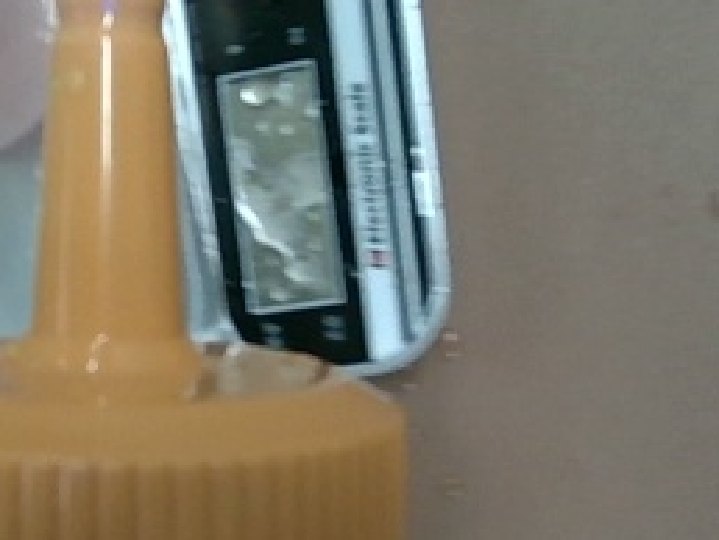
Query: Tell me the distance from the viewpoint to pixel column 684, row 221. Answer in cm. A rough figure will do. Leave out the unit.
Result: 26
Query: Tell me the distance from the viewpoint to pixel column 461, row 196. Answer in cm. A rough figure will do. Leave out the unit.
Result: 27
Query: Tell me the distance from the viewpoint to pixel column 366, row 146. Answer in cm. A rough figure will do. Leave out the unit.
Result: 25
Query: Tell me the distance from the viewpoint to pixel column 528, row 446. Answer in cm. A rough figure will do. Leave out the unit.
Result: 27
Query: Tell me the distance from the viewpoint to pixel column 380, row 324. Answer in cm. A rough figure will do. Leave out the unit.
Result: 25
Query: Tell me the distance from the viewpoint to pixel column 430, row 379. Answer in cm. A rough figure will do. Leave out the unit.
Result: 27
